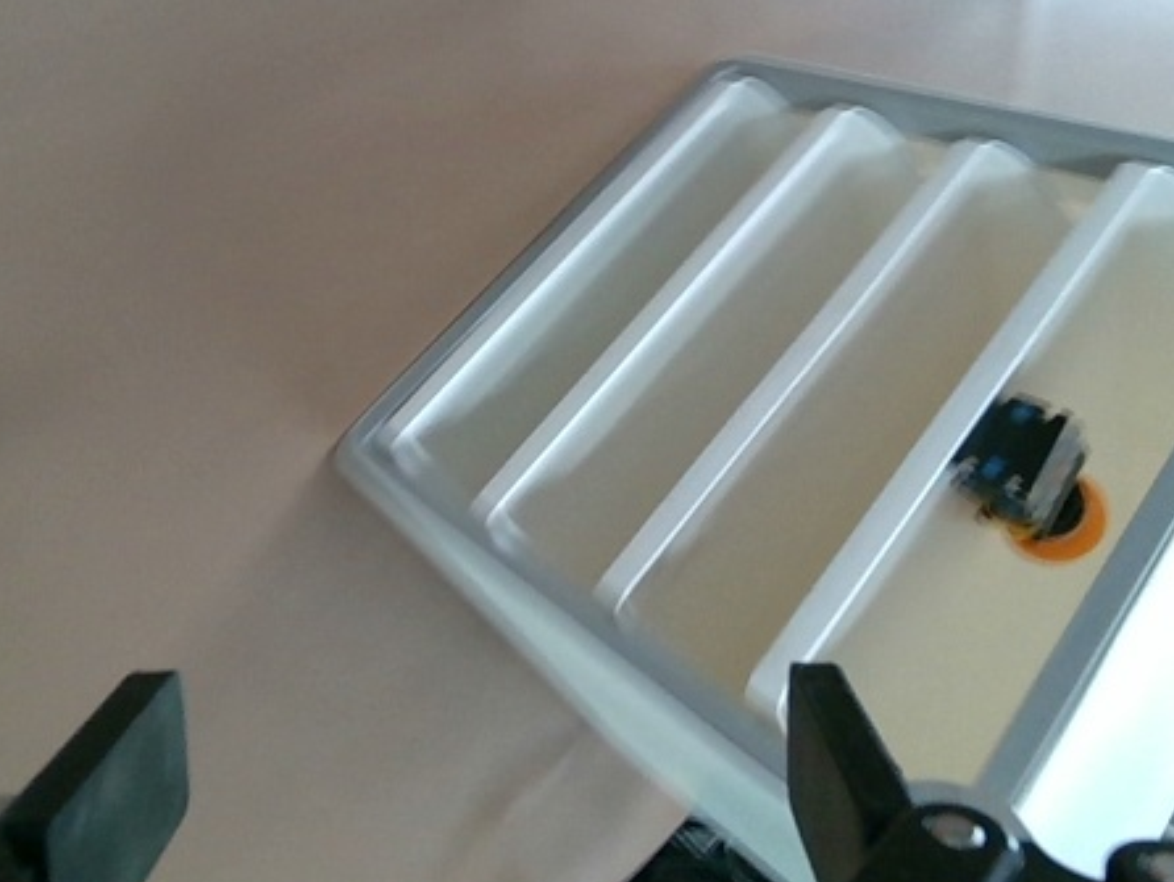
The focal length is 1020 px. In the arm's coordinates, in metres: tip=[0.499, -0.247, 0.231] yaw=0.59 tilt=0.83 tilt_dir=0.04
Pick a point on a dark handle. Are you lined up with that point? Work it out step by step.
Dark handle: pixel (1027, 475)
Spot straight below the gripper: (3, 248)
Gap right in the picture ≈ 0.225 m
Gap up in the picture ≈ -0.077 m
Picture right, in the arm's axes = (cos(yaw), sin(yaw)) = (cos(0.59), sin(0.59)) = (0.831, 0.556)
Picture up, in the arm's axes = (-sin(yaw), cos(yaw)) = (-0.556, 0.831)
Move = gap right · picture right + gap up · picture up = 0.225 · (0.831, 0.556) + (-0.077) · (-0.556, 0.831) = (0.230, 0.061) m
Goal = tip + move = (0.499, -0.247) + (0.230, 0.061) = (0.729, -0.186) m
Distance to move = √(0.230² + 0.061²) = 0.238 m
Lined up (within 0.02 m)? 0.238 ≥ 0.02, so no
